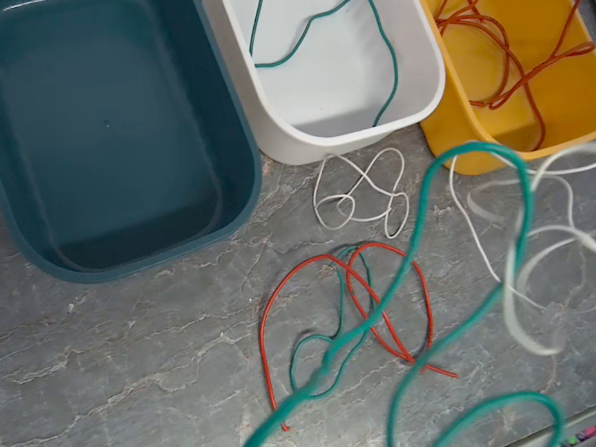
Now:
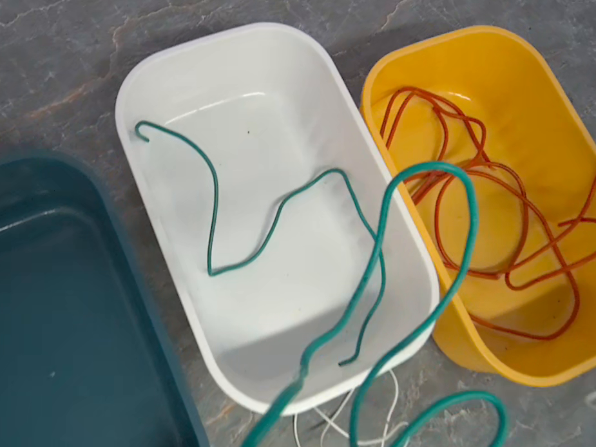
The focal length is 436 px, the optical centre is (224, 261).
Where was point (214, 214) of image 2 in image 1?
[258, 13]
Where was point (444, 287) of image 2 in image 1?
[450, 76]
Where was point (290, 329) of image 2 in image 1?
[315, 122]
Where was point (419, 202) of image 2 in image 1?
hidden
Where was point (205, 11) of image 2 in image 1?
out of view
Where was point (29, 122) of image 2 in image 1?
out of view
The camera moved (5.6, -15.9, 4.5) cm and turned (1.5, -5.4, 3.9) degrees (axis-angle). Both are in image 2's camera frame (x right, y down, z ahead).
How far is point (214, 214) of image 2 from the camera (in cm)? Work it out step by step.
Match in image 1: (258, 13)
Lens distortion: small, but non-square pixels can throw off triangulation
Estimated depth ≈ 34.3 cm
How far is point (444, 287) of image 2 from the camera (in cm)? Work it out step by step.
Match in image 1: (450, 76)
Lens distortion: small, but non-square pixels can throw off triangulation
Estimated depth ≈ 28.7 cm
